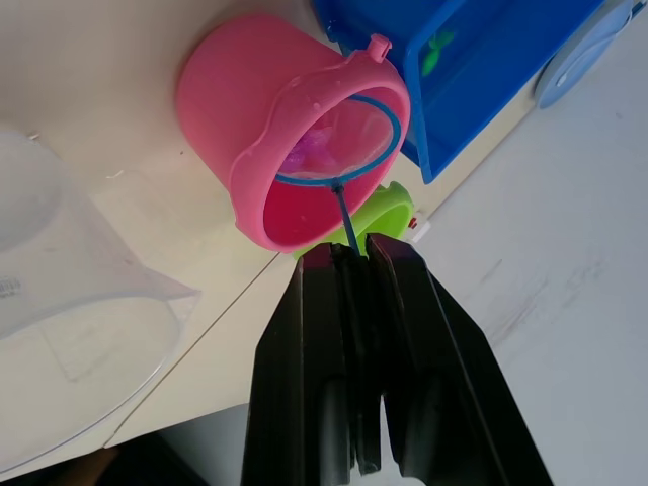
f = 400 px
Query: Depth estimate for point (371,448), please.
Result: Depth: 71 mm.
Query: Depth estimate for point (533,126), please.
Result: Depth: 740 mm.
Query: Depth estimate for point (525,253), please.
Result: Depth: 715 mm.
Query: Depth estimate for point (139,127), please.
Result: Depth: 213 mm.
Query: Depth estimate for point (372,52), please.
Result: Depth: 171 mm.
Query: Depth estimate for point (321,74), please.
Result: Depth: 162 mm.
